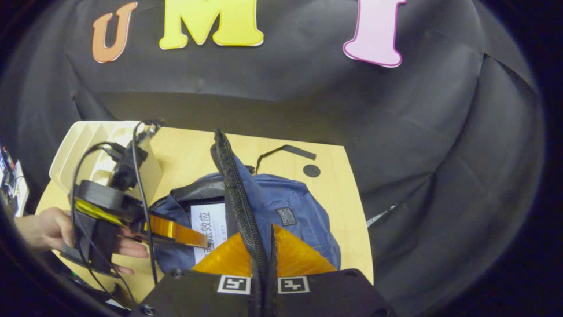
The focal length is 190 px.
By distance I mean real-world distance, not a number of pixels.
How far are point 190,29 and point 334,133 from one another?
2.035 feet

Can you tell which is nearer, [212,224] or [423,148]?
[212,224]

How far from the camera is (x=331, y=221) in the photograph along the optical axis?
462mm

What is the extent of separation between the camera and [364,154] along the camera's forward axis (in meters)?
0.675

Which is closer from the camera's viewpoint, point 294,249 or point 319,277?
point 319,277

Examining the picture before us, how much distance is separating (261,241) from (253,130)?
0.602 metres

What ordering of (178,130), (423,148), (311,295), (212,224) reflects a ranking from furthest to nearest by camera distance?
1. (178,130)
2. (423,148)
3. (212,224)
4. (311,295)

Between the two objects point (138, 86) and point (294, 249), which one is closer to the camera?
point (294, 249)

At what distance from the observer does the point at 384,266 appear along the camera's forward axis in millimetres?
723

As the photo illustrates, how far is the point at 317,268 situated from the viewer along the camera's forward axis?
82mm

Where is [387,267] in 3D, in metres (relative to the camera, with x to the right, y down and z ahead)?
(0.557, 0.611, 0.695)

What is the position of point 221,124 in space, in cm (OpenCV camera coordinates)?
(-21.7, -14.4, 66.4)

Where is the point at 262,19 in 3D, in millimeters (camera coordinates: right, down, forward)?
(-36, -422, 385)

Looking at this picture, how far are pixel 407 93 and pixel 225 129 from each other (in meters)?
0.648

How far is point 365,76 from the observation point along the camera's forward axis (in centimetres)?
46.0

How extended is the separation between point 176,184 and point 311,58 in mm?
557

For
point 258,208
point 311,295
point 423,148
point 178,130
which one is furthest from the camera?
point 178,130

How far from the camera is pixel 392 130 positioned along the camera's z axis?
22.52 inches

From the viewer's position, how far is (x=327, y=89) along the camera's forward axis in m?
0.515

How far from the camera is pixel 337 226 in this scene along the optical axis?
45.1 cm

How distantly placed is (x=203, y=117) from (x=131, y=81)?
37.4cm

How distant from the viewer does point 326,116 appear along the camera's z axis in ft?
1.947

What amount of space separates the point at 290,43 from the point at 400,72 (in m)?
0.327
